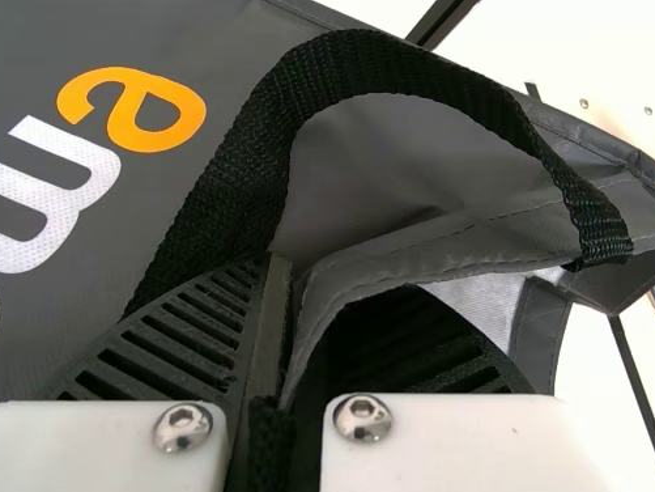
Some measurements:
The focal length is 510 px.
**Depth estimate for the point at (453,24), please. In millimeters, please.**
444 mm

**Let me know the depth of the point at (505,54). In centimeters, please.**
51.0 cm

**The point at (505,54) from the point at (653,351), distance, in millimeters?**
340 mm

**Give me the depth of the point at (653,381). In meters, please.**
0.504 m

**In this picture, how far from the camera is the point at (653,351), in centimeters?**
51.7 cm

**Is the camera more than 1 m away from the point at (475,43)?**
no

